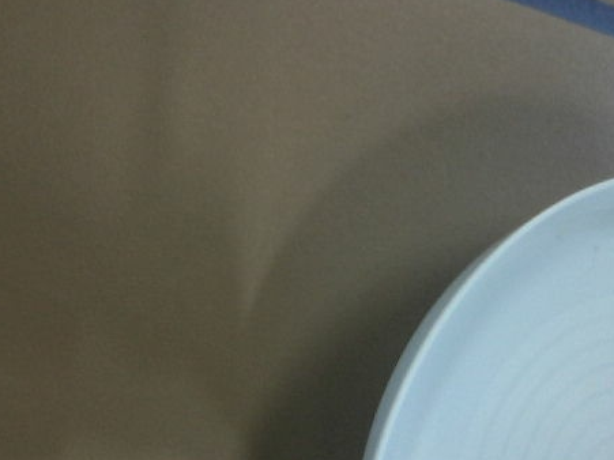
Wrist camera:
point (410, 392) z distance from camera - 6.5 in
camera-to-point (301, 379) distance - 7.0 in
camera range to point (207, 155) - 6.4 in
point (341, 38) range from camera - 6.8 in
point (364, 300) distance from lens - 7.1 in
